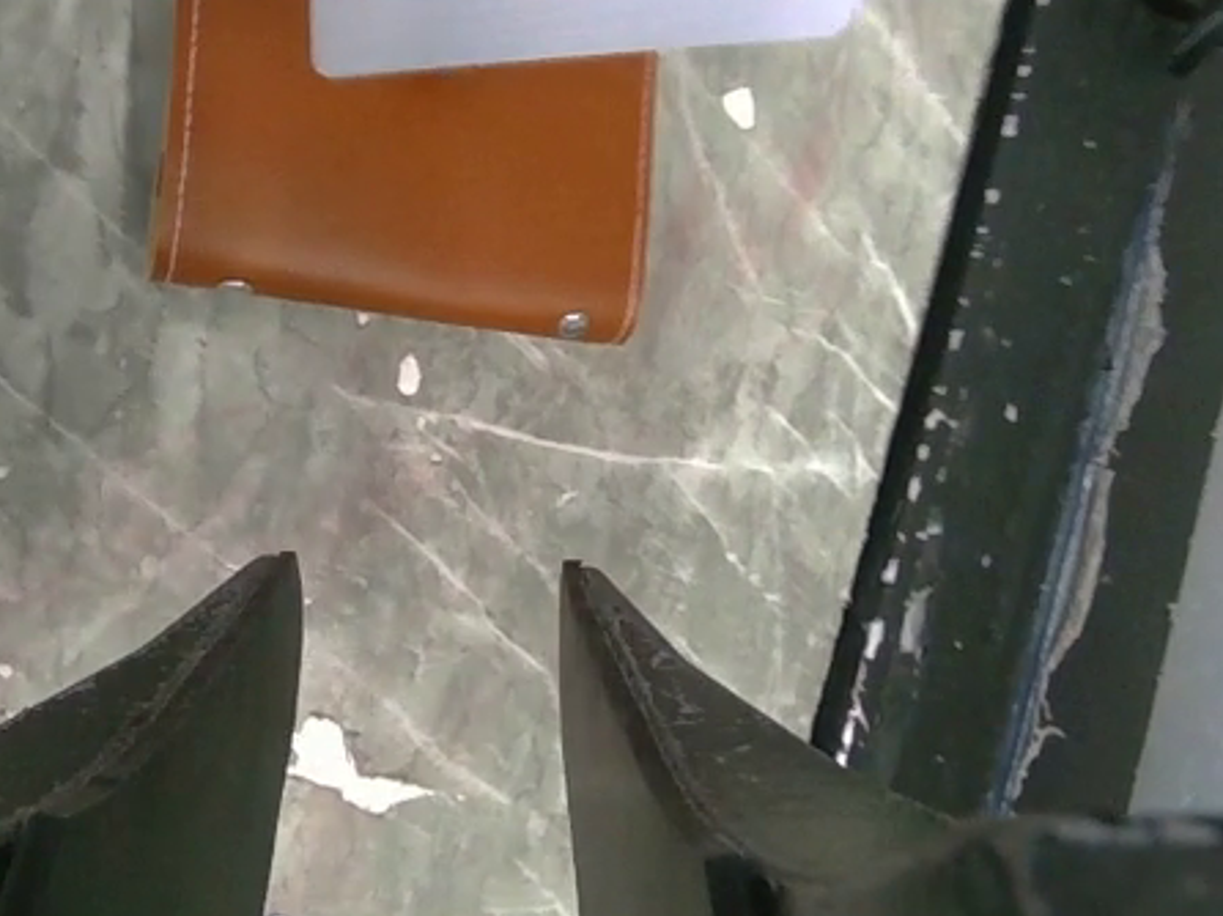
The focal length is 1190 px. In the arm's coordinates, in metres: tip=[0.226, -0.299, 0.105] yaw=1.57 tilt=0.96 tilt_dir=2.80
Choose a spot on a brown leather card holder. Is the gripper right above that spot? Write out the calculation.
Brown leather card holder: pixel (418, 196)
Where the gripper would land: (244, 532)
Offset right in the image ≈ 0.030 m
Offset up in the image ≈ 0.066 m
Image right, in the arm's axes = (cos(yaw), sin(yaw)) = (cos(1.57), sin(1.57)) = (0.001, 1.000)
Image up, in the arm's axes = (-sin(yaw), cos(yaw)) = (-1.000, 0.001)
Move = offset right × image right + offset up × image up = 0.030 × (0.001, 1.000) + 0.066 × (-1.000, 0.001) = (-0.066, 0.030) m
New position = tip + move = (0.226, -0.299) + (-0.066, 0.030) = (0.160, -0.269) m
Length of the move = √((-0.066)² + 0.030²) = 0.072 m
Lined up (within 0.02 m)? 0.072 ≥ 0.02, so no
